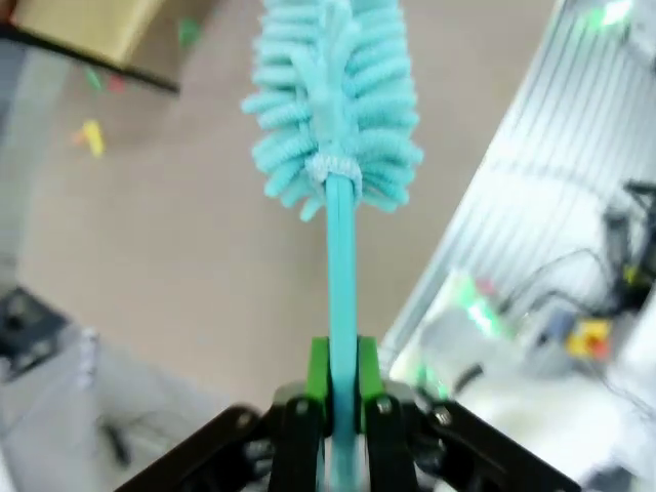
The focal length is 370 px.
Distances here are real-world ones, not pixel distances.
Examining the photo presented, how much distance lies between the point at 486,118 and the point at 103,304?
2.020 ft

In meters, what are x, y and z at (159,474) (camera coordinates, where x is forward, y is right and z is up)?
(0.074, -0.043, -0.055)

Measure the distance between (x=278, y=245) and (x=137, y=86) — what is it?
294mm

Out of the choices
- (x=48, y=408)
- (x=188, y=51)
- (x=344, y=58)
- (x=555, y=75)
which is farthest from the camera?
(x=48, y=408)

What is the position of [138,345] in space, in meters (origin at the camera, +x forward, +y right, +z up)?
(0.517, -0.303, -0.146)

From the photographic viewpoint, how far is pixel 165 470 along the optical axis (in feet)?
0.24

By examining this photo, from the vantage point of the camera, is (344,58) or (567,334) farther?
(567,334)

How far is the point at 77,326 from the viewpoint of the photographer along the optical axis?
59.58 inches

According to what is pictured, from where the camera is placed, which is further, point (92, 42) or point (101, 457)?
point (101, 457)

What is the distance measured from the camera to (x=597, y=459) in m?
0.27

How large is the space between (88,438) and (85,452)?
19.0 centimetres

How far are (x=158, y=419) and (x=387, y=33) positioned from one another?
200.9 centimetres

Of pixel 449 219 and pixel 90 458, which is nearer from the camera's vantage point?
pixel 449 219

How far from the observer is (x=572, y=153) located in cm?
58.5

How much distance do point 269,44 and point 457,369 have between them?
507mm

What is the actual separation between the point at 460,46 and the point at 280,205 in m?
0.32

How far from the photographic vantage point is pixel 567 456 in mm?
284

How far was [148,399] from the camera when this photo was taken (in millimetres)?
1608

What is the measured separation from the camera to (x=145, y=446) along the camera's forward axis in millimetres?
1702

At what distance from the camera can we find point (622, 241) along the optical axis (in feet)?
1.92

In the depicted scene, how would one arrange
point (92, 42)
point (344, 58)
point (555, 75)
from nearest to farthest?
point (344, 58), point (92, 42), point (555, 75)

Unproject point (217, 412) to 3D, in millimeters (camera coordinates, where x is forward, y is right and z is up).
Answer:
(1614, -550, -764)

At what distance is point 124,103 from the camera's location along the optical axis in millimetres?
423
